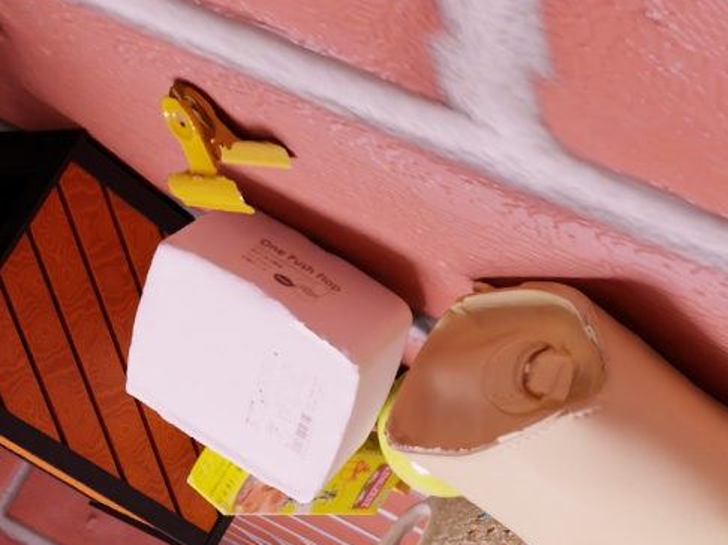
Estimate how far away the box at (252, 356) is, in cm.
62.0
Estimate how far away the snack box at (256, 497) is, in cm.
71.0
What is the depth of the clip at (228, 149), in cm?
51.8
